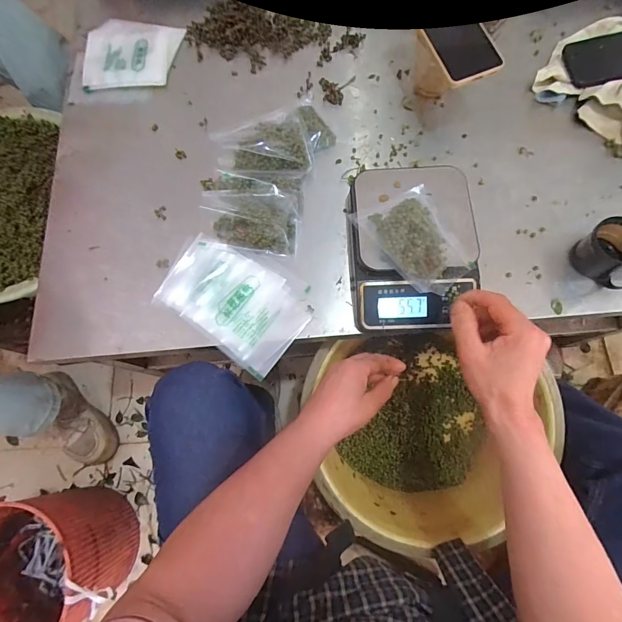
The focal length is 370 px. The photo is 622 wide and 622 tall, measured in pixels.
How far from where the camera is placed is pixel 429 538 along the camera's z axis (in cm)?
53.2

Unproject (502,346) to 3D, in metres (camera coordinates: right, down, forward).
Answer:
(0.176, 0.033, 0.342)

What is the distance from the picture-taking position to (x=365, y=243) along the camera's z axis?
18.10 inches

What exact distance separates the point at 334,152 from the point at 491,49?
24.1cm

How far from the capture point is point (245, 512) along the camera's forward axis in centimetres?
35.2

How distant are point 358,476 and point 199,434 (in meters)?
0.340

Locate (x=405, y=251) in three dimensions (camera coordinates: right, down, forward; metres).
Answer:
(0.108, -0.068, 0.426)

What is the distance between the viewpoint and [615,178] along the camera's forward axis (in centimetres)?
53.5

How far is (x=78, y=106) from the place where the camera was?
24.51 inches

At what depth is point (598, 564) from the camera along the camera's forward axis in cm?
29.3

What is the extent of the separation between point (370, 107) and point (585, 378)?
32.23 inches

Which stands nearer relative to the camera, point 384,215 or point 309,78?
point 384,215

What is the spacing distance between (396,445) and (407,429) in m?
0.035

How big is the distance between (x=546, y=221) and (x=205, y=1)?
2.276ft

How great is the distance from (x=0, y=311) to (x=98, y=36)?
55.1 centimetres

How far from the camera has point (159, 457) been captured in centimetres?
40.9

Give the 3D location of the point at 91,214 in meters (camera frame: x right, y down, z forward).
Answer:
(-0.318, -0.140, 0.541)

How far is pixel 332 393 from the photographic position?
1.289ft

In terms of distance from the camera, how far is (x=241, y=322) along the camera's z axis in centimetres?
48.5

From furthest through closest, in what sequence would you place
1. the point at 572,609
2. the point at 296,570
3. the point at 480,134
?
the point at 480,134, the point at 296,570, the point at 572,609

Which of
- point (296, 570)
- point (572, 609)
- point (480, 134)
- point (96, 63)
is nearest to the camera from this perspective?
point (572, 609)

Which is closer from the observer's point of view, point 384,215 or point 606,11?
point 384,215
